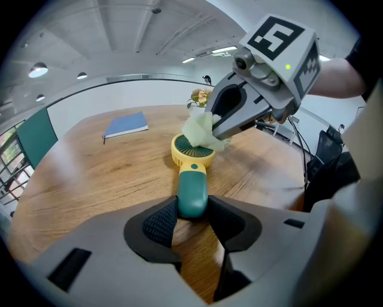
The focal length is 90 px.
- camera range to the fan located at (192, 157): 0.121m
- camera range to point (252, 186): 0.139m
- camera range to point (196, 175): 0.108m
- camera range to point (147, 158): 0.170m
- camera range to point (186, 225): 0.087m
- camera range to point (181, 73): 4.503m
